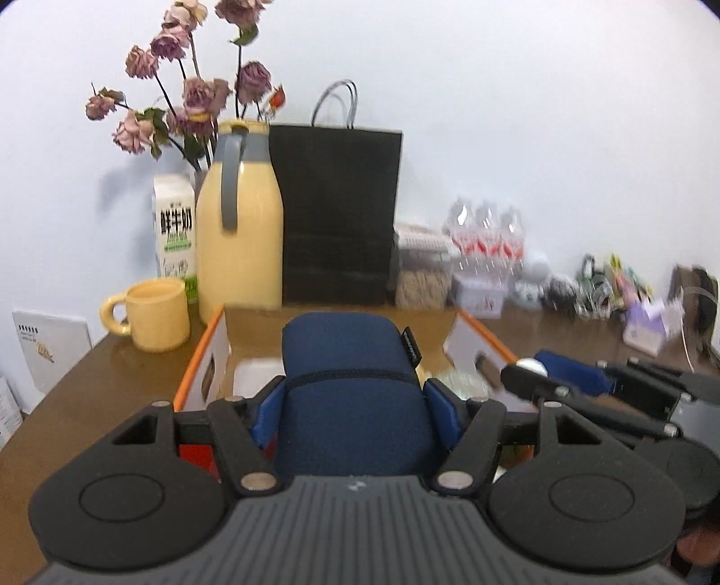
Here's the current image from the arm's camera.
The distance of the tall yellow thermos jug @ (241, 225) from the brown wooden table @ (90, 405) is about 30.6 cm.
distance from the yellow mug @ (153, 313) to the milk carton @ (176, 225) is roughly 19.2 cm
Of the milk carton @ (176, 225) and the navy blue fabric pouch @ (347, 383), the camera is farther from the milk carton.
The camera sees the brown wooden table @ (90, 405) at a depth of 27.9 cm.
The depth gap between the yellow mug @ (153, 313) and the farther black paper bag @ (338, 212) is 19.0 cm.
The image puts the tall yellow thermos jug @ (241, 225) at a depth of 43.2 cm.
